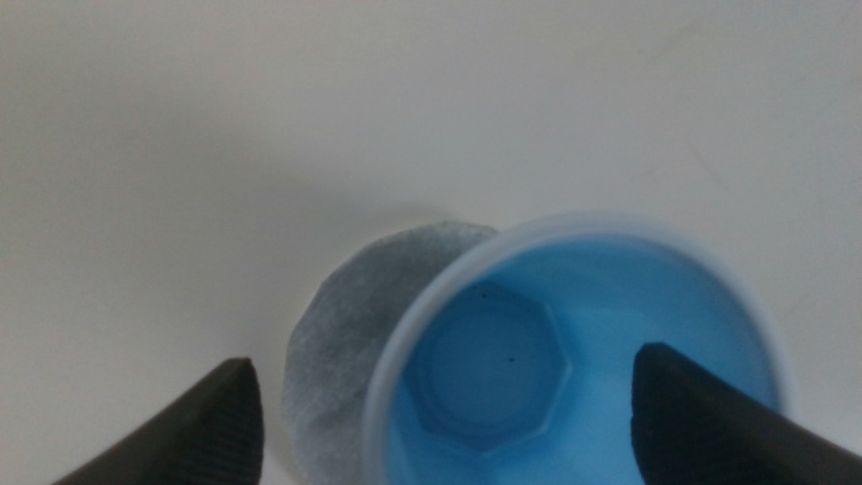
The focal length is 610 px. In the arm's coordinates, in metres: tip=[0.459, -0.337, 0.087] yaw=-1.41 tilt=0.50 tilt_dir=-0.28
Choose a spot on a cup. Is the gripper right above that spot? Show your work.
Cup: at (499, 398)
Where the gripper would land: (400, 368)
Gap right in the picture ~ 0.031 m
Gap up in the picture ~ -0.011 m
Picture right, in the arm's axes = (cos(yaw), sin(yaw)) = (cos(-1.41), sin(-1.41)) = (0.160, -0.987)
Picture up, in the arm's axes = (-sin(yaw), cos(yaw)) = (0.987, 0.160)
Move = gap right * picture right + gap up * picture up = 0.031 * (0.160, -0.987) + (-0.011) * (0.987, 0.160) = (-0.006, -0.032) m
Target = tip + move = (0.459, -0.337) + (-0.006, -0.032) = (0.453, -0.369) m
Distance to move = sqrt((-0.006)**2 + (-0.032)**2) = 0.033 m
Lined up (within 0.02 m)? 0.033 >= 0.02, so no
